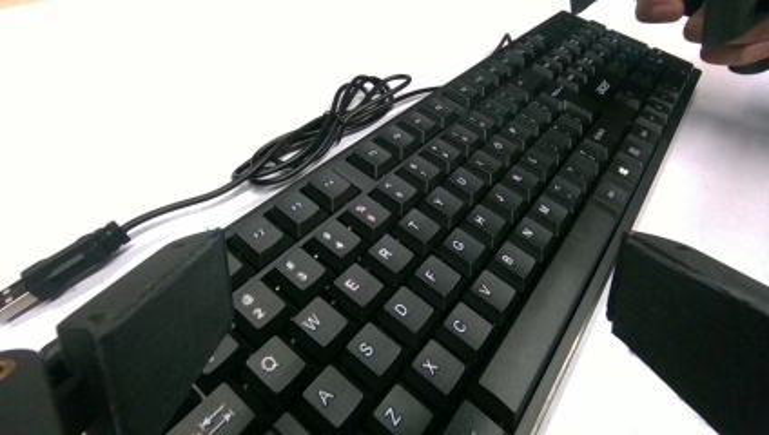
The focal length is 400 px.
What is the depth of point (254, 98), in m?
0.241
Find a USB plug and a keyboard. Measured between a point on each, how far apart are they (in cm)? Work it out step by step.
USB plug: at (57, 270), depth ≈ 14.0 cm
Keyboard: at (419, 263), depth ≈ 15.6 cm
Gap in the image plane ≈ 13.1 cm
Depth gap = 15.6 - 14.0 = 1.6 cm
Total distance = √(gap in the image plane² + depth gap²) = √(13.1² + 1.6²) = 13.2 cm
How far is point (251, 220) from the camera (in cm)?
15.5
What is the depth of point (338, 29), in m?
0.315
